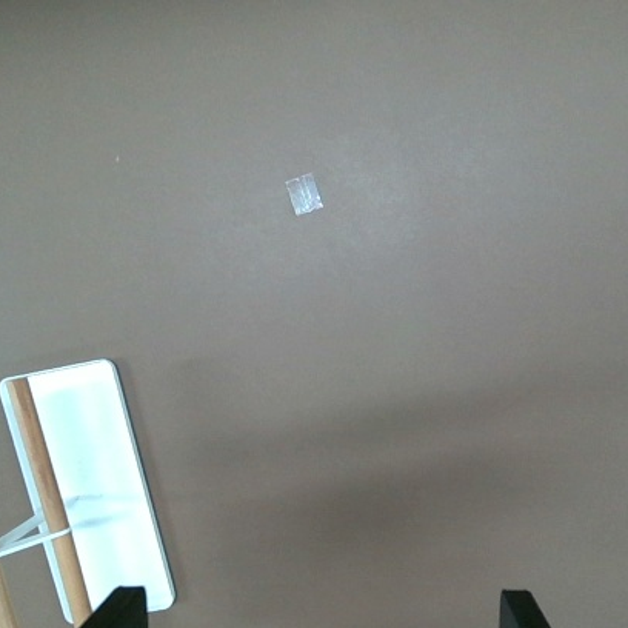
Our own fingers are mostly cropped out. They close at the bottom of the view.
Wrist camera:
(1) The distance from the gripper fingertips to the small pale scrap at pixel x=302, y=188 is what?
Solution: 40.8cm
